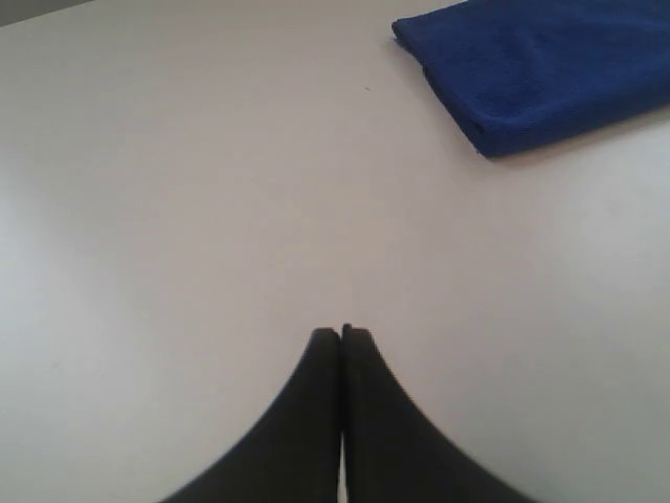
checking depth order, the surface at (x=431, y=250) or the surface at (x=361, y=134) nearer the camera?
the surface at (x=431, y=250)

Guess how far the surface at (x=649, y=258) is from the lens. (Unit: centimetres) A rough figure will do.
25 cm

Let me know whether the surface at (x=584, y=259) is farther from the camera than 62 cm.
no

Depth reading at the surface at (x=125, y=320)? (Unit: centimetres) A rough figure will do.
28 cm

